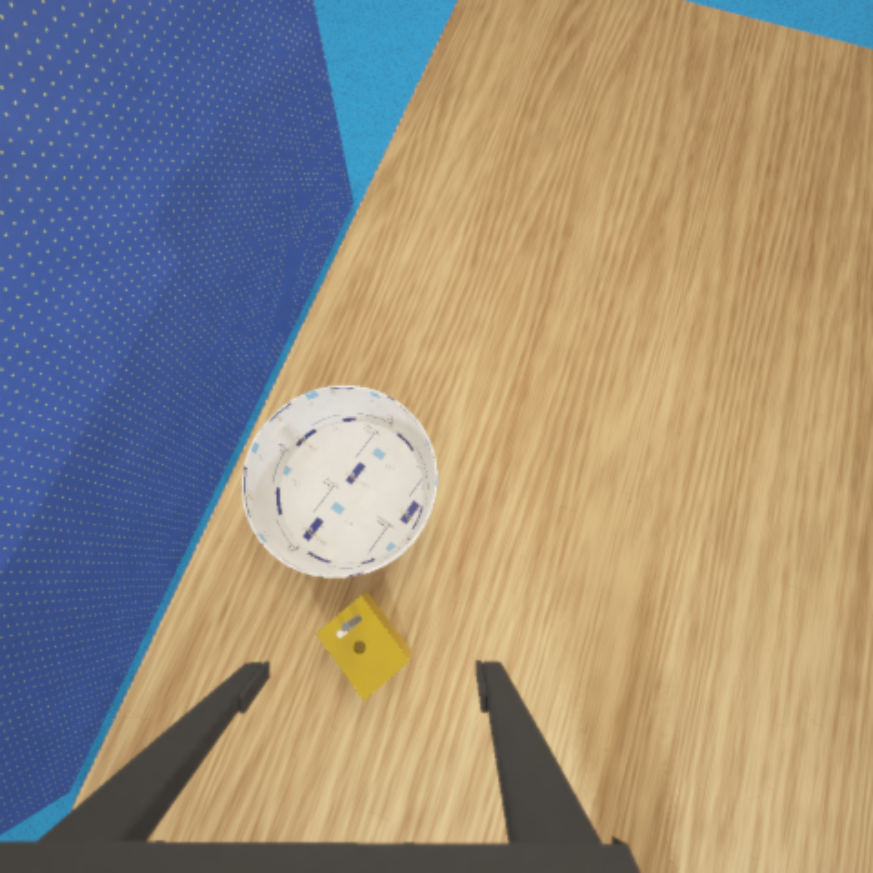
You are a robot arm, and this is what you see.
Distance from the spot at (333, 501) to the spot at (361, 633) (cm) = 13.7 centimeters
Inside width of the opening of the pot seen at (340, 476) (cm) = 17.0 centimeters
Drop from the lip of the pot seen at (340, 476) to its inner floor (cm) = 7.2 centimeters
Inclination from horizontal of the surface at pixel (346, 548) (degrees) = 0 degrees
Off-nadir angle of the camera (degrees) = 15 degrees
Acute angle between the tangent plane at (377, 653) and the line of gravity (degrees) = 90 degrees
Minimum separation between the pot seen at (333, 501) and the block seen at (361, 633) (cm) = 1.7 centimeters
